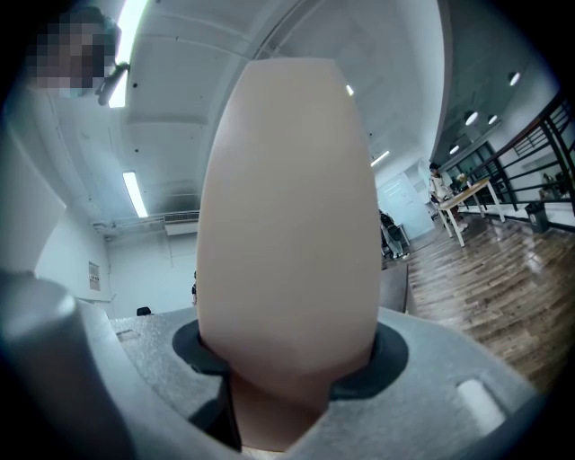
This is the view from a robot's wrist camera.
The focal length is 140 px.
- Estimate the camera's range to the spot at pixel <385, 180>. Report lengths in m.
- 4.27 metres
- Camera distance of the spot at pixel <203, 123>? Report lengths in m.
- 1.67 metres
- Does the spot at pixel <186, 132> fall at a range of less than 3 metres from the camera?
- yep
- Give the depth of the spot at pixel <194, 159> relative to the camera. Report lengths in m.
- 2.19 metres
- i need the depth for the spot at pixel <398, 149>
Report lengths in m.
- 3.64 metres
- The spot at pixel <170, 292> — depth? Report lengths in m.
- 2.58 metres
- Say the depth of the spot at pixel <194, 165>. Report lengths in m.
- 2.32 metres
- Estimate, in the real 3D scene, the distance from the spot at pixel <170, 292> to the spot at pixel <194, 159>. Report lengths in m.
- 3.14 metres
